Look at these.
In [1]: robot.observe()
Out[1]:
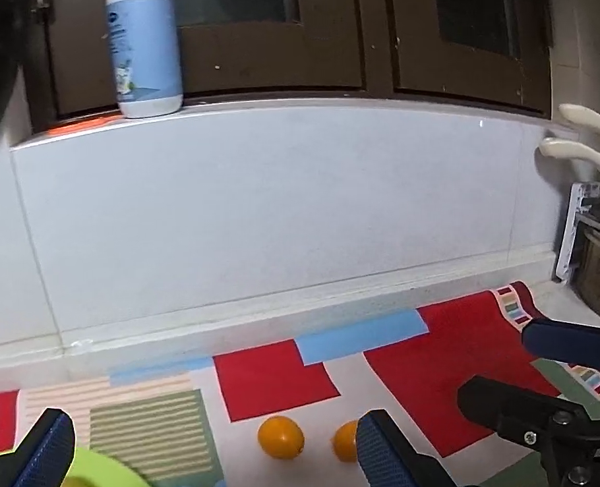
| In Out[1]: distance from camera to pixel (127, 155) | 32 cm |
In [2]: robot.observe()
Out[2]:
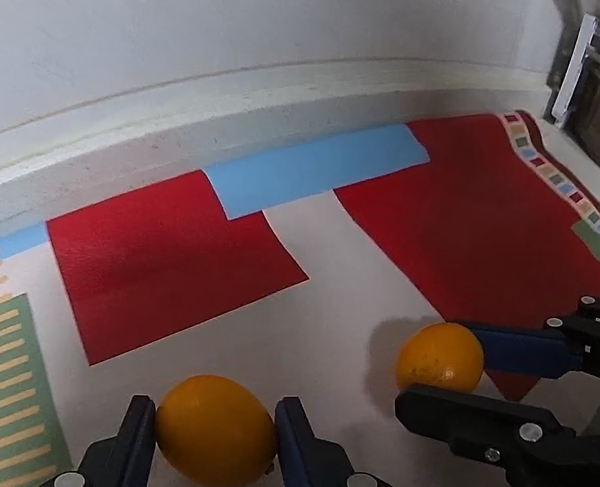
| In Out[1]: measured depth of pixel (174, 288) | 37 cm |
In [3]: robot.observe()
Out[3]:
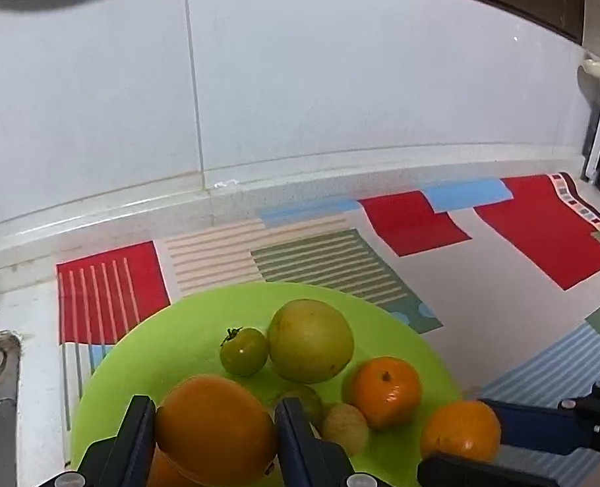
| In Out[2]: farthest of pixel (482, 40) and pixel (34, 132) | pixel (482, 40) |
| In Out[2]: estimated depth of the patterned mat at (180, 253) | 18 cm |
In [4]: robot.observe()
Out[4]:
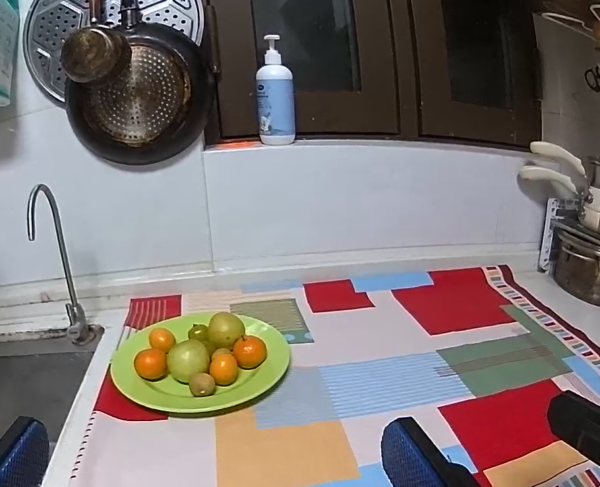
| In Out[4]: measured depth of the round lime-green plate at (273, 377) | 43 cm |
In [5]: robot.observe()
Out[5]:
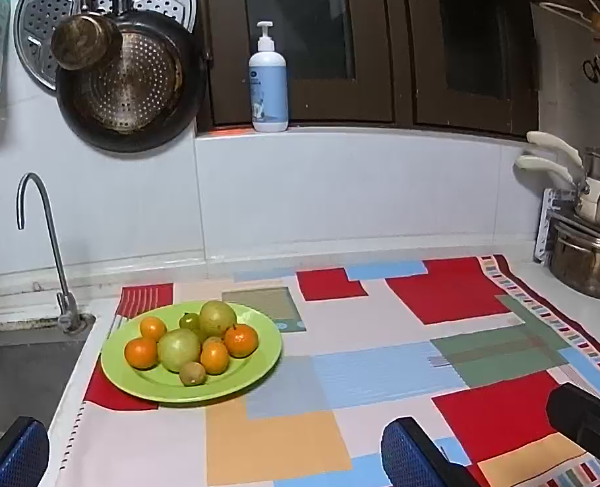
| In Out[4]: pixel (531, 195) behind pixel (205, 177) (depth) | 15 cm |
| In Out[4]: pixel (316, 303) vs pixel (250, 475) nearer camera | pixel (250, 475) |
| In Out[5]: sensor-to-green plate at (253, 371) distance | 42 cm |
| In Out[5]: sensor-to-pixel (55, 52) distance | 43 cm |
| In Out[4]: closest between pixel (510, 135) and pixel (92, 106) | pixel (92, 106) |
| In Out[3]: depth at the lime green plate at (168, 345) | 24 cm |
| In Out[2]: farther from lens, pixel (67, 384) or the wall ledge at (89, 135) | the wall ledge at (89, 135) |
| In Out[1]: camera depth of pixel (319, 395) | 36 cm |
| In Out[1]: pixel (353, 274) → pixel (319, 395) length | 15 cm |
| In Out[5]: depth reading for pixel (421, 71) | 73 cm |
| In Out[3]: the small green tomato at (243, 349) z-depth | 23 cm |
